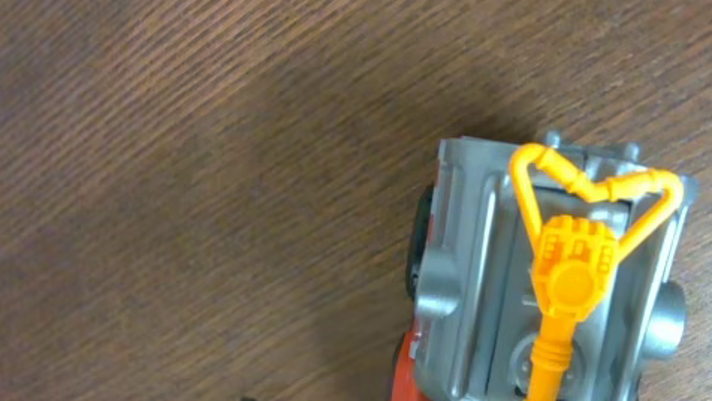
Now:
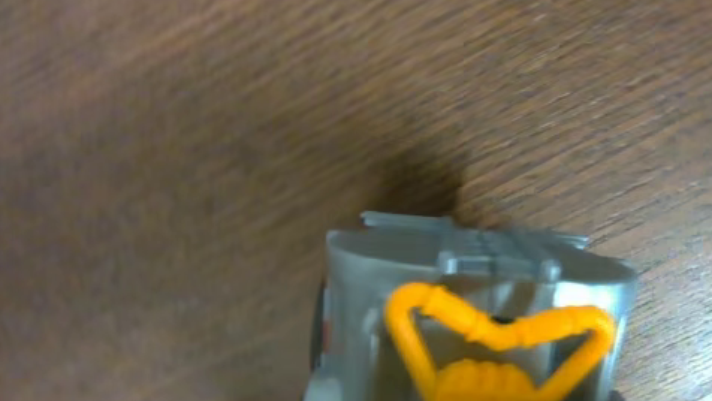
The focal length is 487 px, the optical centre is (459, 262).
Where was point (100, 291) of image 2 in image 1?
[241, 252]
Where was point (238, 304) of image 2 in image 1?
[352, 258]
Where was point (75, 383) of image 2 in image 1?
[222, 332]
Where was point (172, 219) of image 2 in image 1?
[297, 188]
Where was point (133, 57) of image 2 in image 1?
[265, 56]
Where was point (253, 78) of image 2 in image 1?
[361, 65]
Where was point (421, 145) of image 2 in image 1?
[503, 111]
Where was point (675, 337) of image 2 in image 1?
out of view
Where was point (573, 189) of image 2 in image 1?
[639, 140]
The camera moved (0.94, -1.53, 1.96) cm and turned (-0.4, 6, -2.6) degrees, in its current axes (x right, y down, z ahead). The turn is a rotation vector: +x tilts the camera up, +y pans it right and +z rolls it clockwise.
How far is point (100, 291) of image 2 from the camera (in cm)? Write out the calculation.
In image 1: (241, 252)
Lens distortion: small
Without the rotation = (241, 252) rotated by (0.4, -6, 2.6) degrees = (177, 236)
Shift in x = 177 − 100 = 77 px
Pixels from centre = 177 − 459 = -282 px
Depth = (focal length × move right − pixels from centre × move ahead) ÷ shift = (487 × 0.94 − (-282) × 1.96) ÷ 77 = (457.78 − (-552.72)) ÷ 77 = 1010.5 ÷ 77 = 13.1 cm
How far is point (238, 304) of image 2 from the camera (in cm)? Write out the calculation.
In image 1: (352, 258)
Lens distortion: small
Without the rotation = (352, 258) rotated by (0.4, -6, 2.6) degrees = (297, 248)
Shift in x = 297 − 238 = 59 px
Pixels from centre = 297 − 459 = -162 px
Depth = (focal length × move right − pixels from centre × move ahead) ÷ shift = (487 × 0.94 − (-162) × 1.96) ÷ 59 = (457.78 − (-317.52)) ÷ 59 = 775.3 ÷ 59 = 13.1 cm
